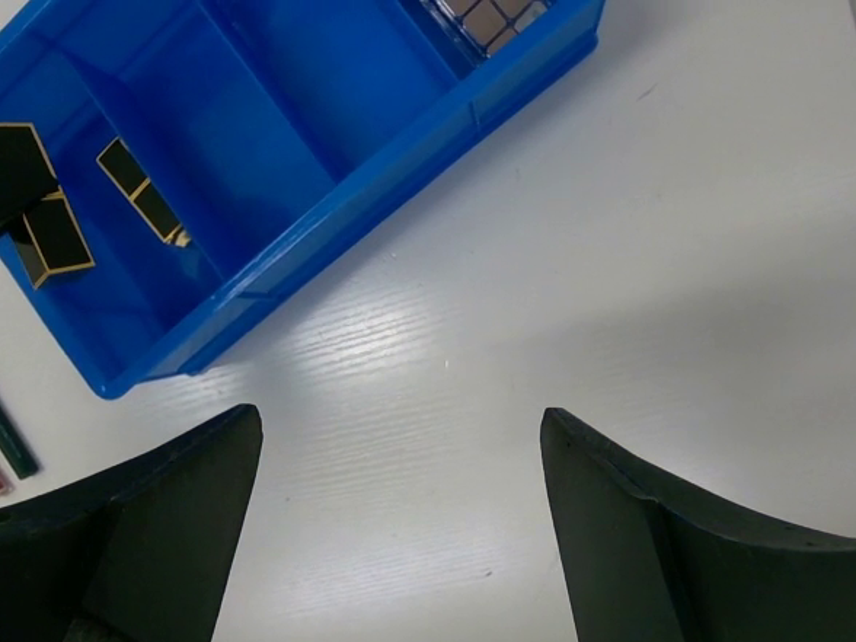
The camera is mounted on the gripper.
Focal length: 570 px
Prompt: Check the distance from my fingertips to the blue tray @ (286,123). I need it in inches.
Response: 11.1 inches.

